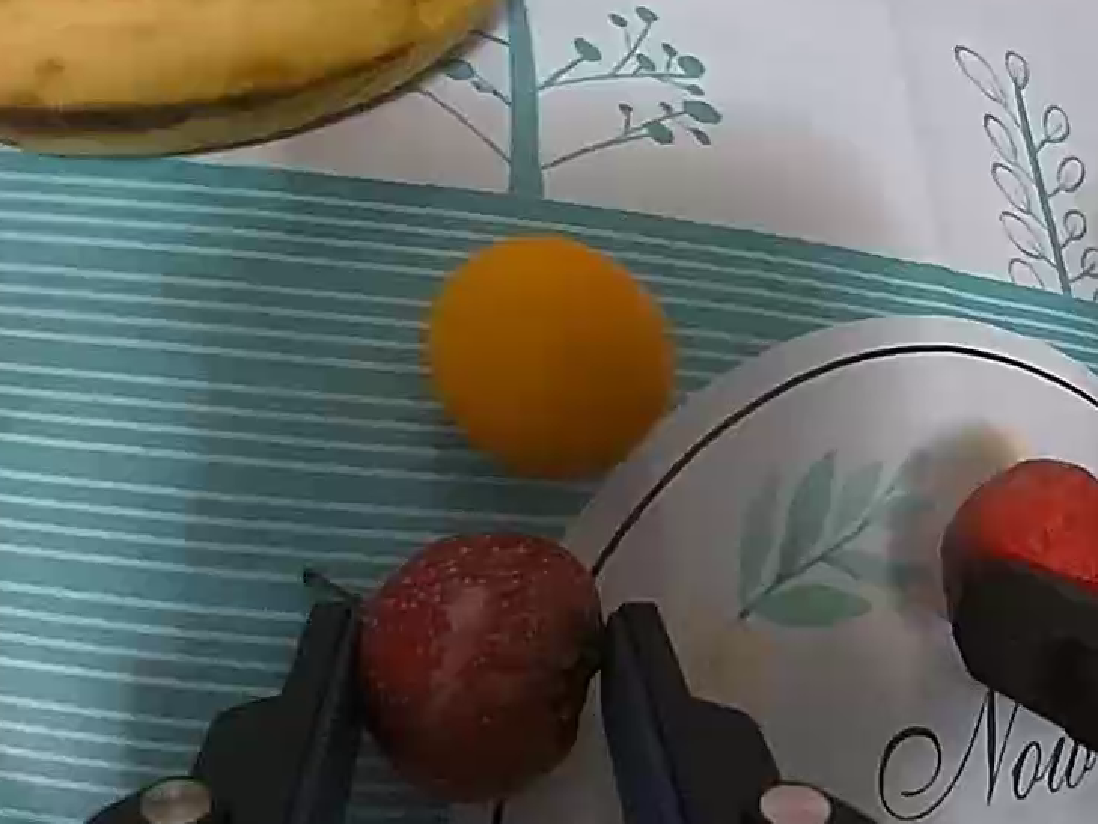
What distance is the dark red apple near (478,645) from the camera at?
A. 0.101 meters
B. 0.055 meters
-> A.
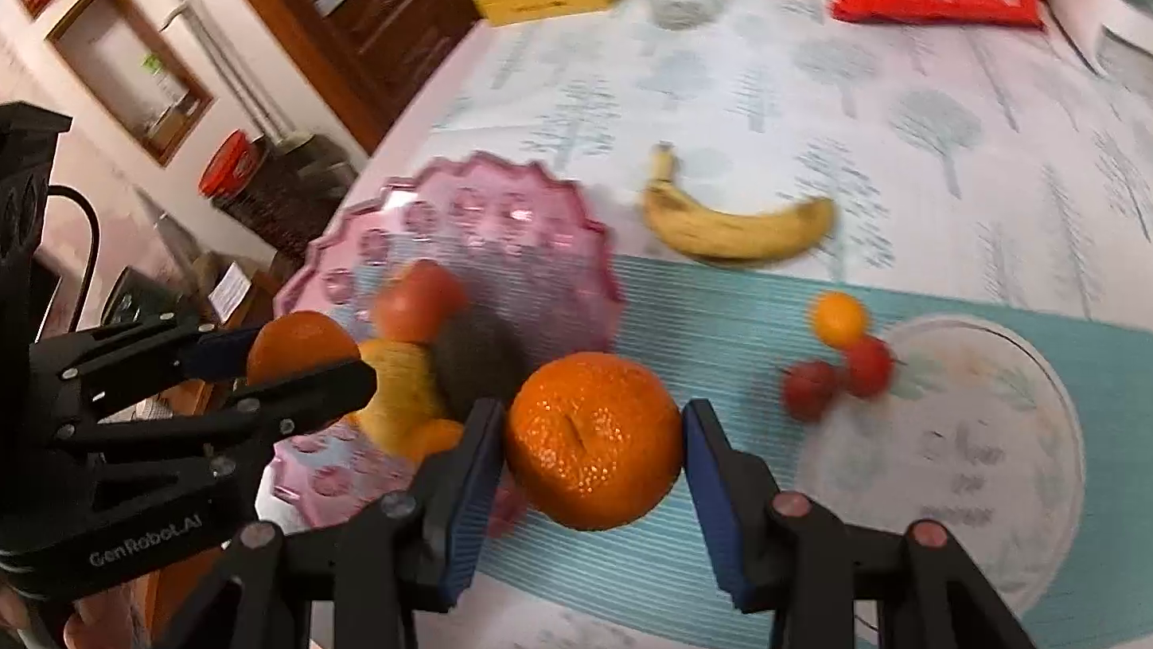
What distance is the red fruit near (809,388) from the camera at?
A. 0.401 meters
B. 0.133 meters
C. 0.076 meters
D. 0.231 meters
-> D.
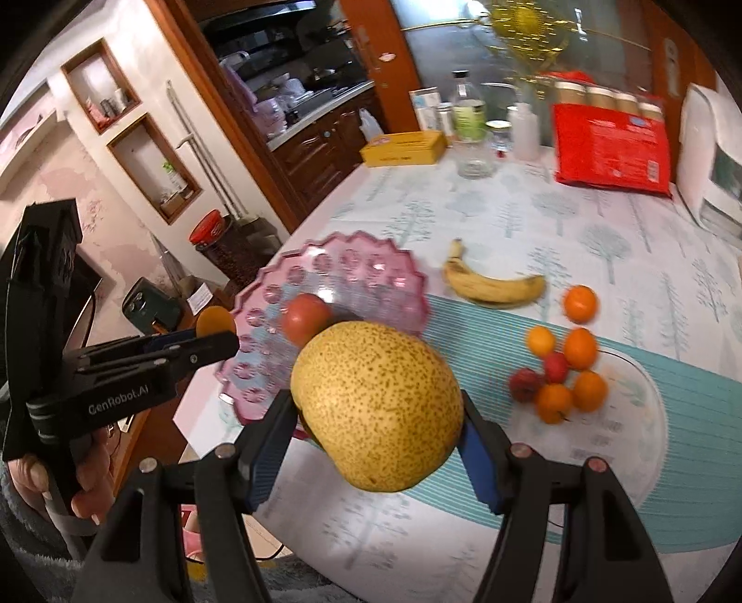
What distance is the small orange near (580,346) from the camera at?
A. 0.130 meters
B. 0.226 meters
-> B.
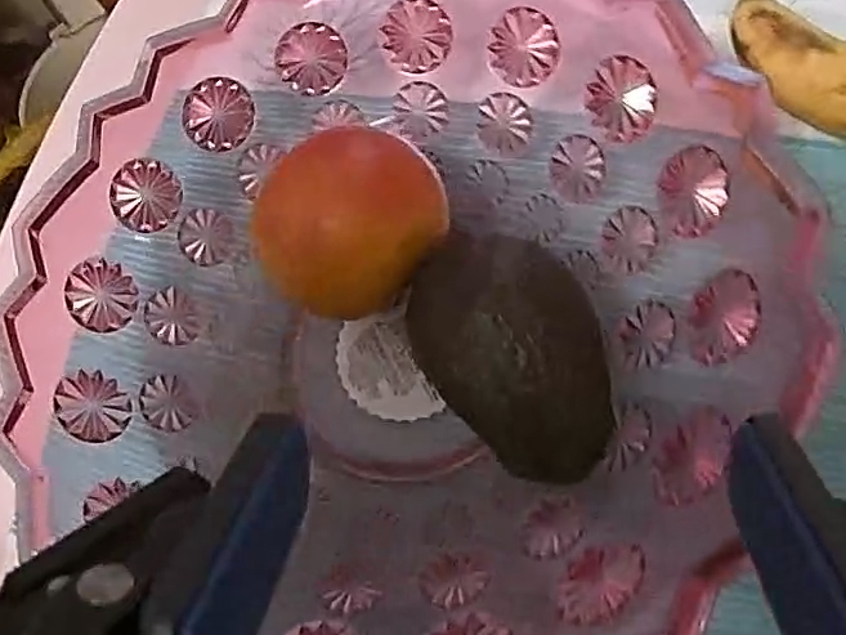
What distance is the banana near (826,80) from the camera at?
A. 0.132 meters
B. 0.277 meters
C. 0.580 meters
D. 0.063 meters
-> B.
